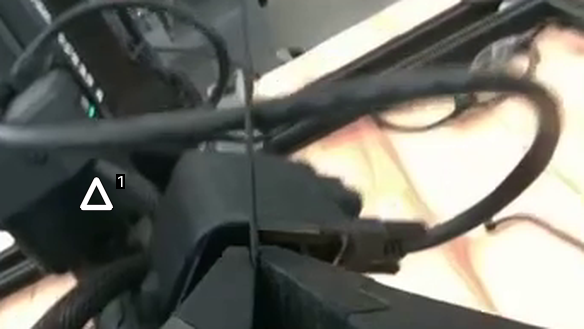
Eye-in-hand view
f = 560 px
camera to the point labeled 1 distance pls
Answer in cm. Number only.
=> 20.0
